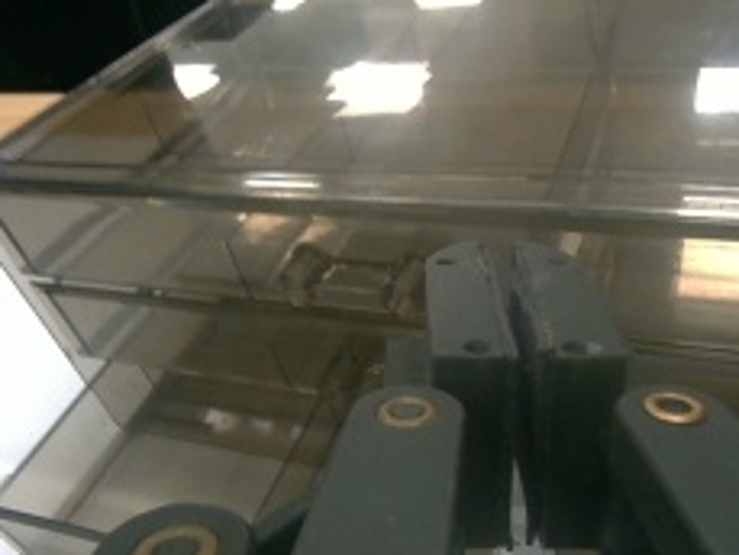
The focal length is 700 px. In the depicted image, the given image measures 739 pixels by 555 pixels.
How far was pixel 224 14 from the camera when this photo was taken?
10.02 inches

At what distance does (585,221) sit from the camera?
0.424 ft

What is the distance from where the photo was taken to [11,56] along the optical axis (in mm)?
1315

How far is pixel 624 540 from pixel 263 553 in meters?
0.038

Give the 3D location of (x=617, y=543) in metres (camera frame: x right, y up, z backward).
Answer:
(0.028, -0.029, -0.074)

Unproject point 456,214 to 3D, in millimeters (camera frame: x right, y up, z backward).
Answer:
(17, 12, -137)

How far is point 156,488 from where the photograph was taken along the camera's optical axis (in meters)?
0.230

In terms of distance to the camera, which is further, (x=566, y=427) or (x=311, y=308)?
(x=311, y=308)

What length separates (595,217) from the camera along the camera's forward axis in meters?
0.128

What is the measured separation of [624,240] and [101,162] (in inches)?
5.19

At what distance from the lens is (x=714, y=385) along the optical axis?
0.461 feet

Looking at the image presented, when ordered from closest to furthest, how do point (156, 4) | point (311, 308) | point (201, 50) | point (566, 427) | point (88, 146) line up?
point (566, 427)
point (311, 308)
point (88, 146)
point (201, 50)
point (156, 4)

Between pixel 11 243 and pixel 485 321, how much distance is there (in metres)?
0.162

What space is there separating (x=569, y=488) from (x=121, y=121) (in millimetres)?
171

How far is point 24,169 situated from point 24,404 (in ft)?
0.409

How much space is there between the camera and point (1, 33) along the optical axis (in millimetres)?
1296

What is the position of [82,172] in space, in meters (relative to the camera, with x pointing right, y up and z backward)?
(-0.070, 0.026, -0.183)

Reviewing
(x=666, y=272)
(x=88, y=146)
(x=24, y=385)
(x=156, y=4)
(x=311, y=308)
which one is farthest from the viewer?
(x=156, y=4)

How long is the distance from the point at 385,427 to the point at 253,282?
0.109m

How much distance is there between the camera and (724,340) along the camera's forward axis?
0.135m

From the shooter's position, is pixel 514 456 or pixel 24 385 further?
pixel 24 385

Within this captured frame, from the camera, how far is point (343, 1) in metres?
0.243

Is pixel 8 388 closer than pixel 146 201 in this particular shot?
No
